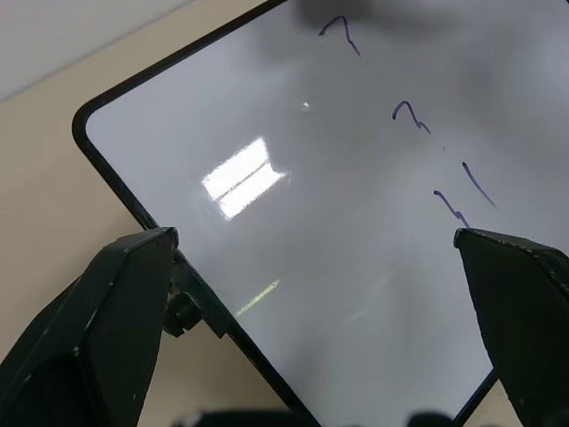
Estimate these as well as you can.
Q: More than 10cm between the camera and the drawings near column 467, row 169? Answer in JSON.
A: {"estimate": true}
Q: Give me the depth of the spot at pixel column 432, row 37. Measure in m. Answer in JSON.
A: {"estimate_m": 0.201}
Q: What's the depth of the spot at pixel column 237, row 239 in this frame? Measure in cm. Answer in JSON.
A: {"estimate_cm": 14.0}
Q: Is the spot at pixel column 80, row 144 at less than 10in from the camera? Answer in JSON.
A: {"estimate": true}
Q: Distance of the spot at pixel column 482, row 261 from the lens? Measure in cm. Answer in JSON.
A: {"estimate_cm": 9.3}
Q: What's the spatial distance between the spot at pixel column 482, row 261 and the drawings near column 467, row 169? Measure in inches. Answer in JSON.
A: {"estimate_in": 3.7}
